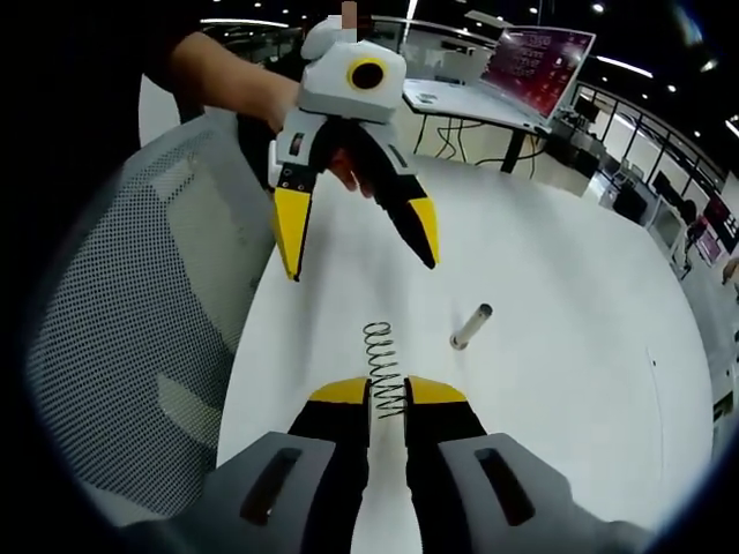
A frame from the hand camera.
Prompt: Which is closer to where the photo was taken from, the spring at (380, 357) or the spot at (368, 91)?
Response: The spot at (368, 91).

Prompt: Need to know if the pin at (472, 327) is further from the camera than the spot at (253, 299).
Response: No.

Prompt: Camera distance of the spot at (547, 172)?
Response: 287.2 centimeters.

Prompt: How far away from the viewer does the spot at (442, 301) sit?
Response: 24.0 centimeters.

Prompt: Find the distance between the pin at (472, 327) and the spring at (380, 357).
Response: 7.9 centimeters.

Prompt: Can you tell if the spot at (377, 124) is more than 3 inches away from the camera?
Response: Yes.

